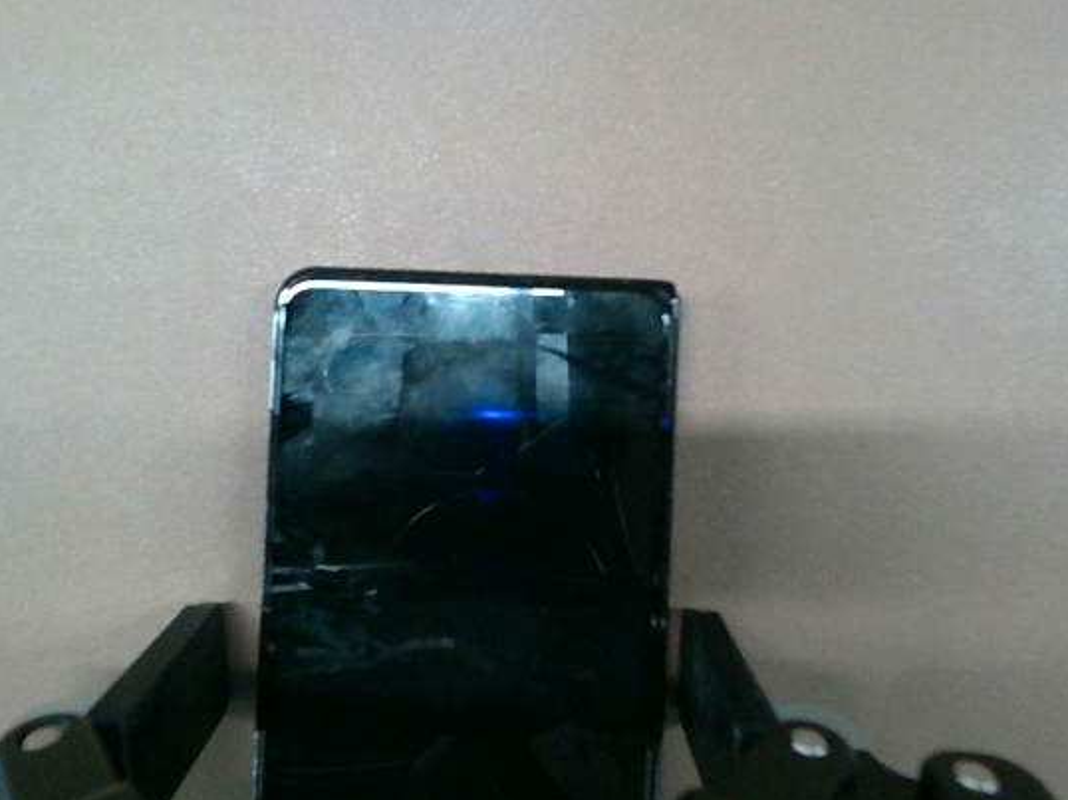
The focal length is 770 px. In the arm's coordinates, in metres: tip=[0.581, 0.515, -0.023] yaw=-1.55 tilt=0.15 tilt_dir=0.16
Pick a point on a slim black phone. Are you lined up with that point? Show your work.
Slim black phone: pixel (467, 507)
Going straight down, the gripper lands at: (458, 630)
Gap right in the picture ≈ 0.005 m
Gap up in the picture ≈ 0.031 m
Picture right, in the arm's axes = (cos(yaw), sin(yaw)) = (cos(-1.55), sin(-1.55)) = (0.021, -1.000)
Picture up, in the arm's axes = (-sin(yaw), cos(yaw)) = (1.000, 0.021)
Move = gap right × picture right + gap up × picture up = 0.005 × (0.021, -1.000) + 0.031 × (1.000, 0.021) = (0.031, -0.004) m
Target = tip + move = (0.581, 0.515) + (0.031, -0.004) = (0.612, 0.511) m
Distance to move = √(0.031² + (-0.004)²) = 0.031 m
Lined up (within 0.02 m)? 0.031 ≥ 0.02, so no
